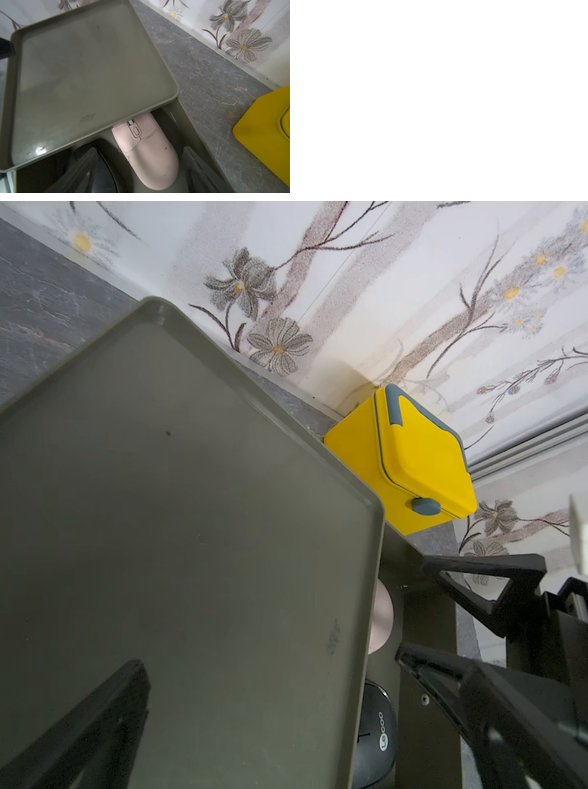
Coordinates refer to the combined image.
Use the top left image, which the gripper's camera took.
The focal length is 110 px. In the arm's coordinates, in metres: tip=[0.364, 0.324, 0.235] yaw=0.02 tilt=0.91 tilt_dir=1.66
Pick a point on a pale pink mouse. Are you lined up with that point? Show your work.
Pale pink mouse: pixel (147, 150)
Going straight down, the gripper lands at: (140, 153)
Gap right in the picture ≈ 0.008 m
Gap up in the picture ≈ 0.004 m
Picture right, in the arm's axes = (cos(yaw), sin(yaw)) = (cos(0.02), sin(0.02)) = (1.000, 0.020)
Picture up, in the arm's axes = (-sin(yaw), cos(yaw)) = (-0.020, 1.000)
Move = gap right · picture right + gap up · picture up = 0.008 · (1.000, 0.020) + 0.004 · (-0.020, 1.000) = (0.008, 0.004) m
Target = tip + move = (0.364, 0.324) + (0.008, 0.004) = (0.372, 0.328) m
Distance to move = √(0.008² + 0.004²) = 0.009 m
Lined up (within 0.02 m)? 0.009 < 0.02, so yes
